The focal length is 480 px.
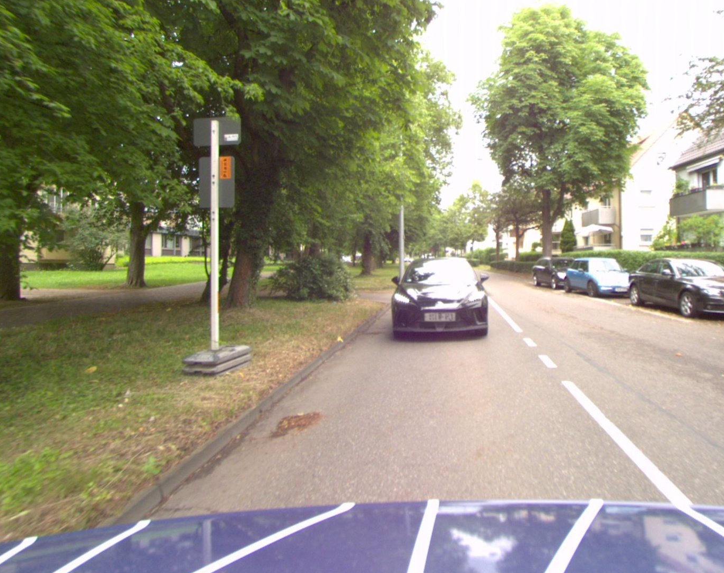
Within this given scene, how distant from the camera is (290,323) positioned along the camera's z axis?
35.5 feet

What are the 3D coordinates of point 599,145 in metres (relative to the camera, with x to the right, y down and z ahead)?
(12.58, -7.36, 23.36)

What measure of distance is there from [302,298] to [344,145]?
565 centimetres

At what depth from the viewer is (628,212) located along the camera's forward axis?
3304 cm

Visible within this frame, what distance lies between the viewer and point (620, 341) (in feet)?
27.5

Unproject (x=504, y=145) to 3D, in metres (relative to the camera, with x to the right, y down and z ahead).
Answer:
(8.31, -8.04, 26.23)

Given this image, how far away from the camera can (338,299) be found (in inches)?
592

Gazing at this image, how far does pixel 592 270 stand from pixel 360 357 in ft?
45.1

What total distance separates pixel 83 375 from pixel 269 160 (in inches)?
211

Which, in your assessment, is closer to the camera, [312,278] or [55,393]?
[55,393]

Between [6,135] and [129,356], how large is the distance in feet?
13.0

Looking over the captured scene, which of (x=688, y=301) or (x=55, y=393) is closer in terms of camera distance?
(x=55, y=393)

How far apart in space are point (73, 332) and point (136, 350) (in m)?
2.80

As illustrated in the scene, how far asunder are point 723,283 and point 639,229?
86.2ft

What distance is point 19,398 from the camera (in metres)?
5.79

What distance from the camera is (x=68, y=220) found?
4.78 metres

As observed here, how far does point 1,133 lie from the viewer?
14.9ft

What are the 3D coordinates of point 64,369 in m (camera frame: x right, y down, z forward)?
(-3.75, 1.04, 7.03)

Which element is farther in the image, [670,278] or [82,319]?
[82,319]

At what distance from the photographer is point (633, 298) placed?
521 inches

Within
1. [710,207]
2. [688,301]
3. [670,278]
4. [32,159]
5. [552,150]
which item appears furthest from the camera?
[552,150]

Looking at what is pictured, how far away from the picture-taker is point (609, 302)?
15078 millimetres

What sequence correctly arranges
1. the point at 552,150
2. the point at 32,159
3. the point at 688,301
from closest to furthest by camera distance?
the point at 32,159
the point at 688,301
the point at 552,150
